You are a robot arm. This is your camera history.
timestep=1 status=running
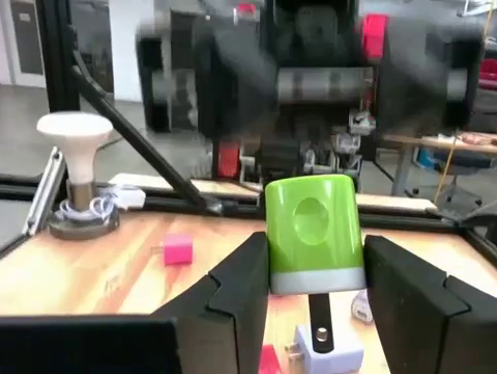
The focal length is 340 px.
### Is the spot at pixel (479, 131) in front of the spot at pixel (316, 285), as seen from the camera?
no

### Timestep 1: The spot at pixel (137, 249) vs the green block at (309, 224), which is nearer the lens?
green block at (309, 224)

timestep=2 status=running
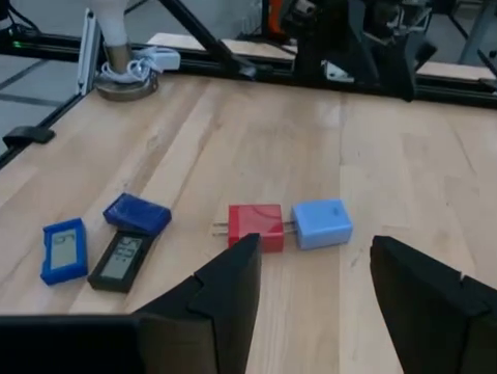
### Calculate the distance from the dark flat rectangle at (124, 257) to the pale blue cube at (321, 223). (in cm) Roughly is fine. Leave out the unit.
19

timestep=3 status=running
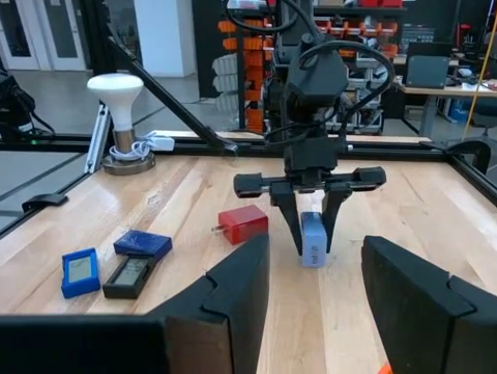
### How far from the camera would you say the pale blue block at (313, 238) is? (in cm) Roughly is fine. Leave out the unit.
38

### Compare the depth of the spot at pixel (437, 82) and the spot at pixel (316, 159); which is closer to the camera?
spot at pixel (316, 159)

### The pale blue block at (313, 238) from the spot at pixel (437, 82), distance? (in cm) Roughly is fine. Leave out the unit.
207

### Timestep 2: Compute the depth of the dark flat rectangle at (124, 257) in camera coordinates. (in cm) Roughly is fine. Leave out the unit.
33

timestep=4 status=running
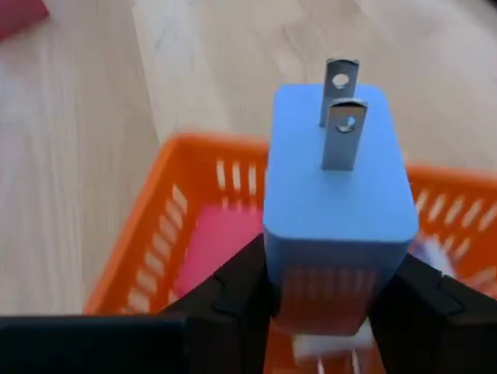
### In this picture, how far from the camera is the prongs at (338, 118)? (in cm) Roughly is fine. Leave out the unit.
6

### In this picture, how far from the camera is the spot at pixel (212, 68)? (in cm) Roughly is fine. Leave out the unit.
25

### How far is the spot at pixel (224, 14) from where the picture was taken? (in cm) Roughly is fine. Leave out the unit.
29

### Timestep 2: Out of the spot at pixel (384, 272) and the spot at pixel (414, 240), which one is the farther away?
spot at pixel (414, 240)

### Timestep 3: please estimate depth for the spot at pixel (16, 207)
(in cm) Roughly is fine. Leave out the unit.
237

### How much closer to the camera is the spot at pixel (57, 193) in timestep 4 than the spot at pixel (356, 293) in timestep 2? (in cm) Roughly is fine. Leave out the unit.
11

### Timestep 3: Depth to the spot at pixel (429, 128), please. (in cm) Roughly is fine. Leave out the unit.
242

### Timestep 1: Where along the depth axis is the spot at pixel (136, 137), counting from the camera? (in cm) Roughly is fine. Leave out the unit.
58

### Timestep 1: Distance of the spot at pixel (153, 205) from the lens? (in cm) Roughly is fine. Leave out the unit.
63

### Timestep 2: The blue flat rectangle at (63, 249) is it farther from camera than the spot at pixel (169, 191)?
no

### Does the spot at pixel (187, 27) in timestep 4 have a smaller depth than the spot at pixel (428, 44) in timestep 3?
yes

